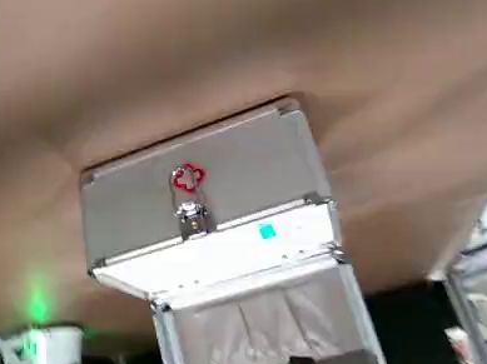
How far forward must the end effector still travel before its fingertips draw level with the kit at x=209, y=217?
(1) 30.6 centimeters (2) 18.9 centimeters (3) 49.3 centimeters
1
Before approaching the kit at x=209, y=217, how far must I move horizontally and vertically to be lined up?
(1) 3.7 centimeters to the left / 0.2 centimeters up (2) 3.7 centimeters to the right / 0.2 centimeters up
2
